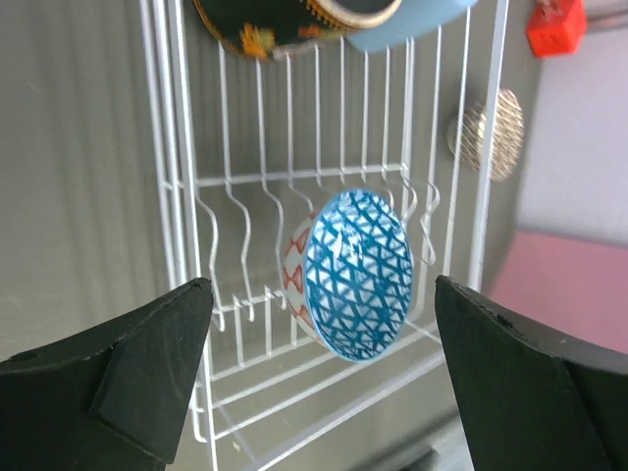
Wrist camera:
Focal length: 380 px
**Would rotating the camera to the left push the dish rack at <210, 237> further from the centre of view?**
no

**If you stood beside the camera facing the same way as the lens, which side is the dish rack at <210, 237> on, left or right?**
left

